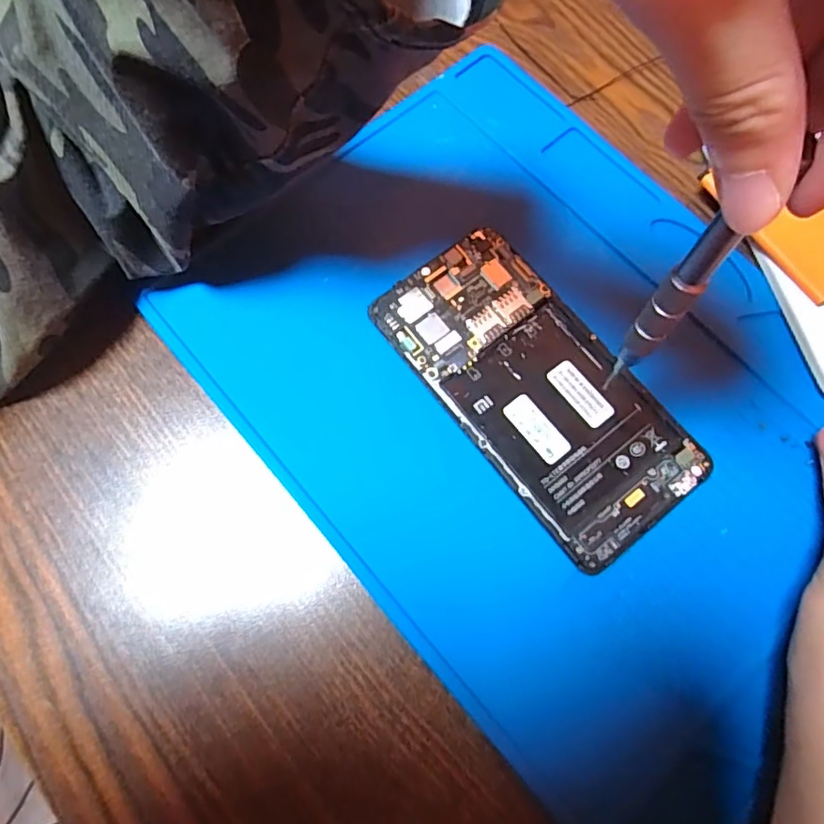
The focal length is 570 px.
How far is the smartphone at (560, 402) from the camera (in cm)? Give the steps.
Edge pixels: (428, 261), (654, 525)
True size across the view ~ 15.0 cm
Size in the image = sqrt((654 - 428)**2 + (525 - 261)**2) = 348 px
Distance from the camera = focal length * true size / size in the image = 570 * 15.0 / 348 = 24.6 cm
